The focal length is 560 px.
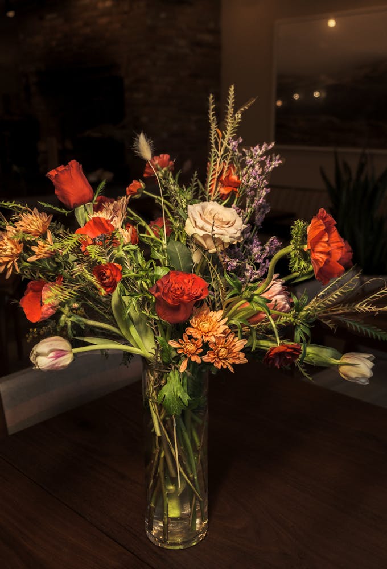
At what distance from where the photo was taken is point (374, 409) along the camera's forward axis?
1188mm

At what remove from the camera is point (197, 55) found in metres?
5.80

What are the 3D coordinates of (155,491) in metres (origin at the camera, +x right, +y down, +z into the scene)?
(-0.05, 0.28, 0.76)

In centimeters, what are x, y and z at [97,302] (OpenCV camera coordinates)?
(-13, 2, 76)

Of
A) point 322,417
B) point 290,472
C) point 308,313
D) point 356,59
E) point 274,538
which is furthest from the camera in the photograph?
point 356,59

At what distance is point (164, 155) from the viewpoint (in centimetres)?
78

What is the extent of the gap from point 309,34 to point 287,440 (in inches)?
194

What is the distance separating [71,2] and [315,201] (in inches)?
140

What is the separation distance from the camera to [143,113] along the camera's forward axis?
222 inches

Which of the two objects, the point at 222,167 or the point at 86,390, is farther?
the point at 86,390

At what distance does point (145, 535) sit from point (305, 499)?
27 centimetres

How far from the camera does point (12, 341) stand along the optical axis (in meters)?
3.23

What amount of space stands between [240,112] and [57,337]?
1.24 ft

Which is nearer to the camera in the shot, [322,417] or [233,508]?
[233,508]

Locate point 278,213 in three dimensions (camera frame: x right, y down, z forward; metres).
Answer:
(0.58, -0.49, 3.85)

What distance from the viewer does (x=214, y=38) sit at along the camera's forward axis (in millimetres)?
5898

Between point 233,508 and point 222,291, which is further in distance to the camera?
point 233,508

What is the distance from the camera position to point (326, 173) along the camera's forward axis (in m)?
5.25

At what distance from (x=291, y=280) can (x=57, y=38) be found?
6.18 metres

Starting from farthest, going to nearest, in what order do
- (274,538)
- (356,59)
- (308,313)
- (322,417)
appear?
(356,59) → (322,417) → (274,538) → (308,313)

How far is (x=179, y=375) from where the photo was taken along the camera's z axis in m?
0.70

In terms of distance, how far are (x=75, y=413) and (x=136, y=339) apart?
51cm

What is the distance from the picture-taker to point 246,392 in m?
1.25
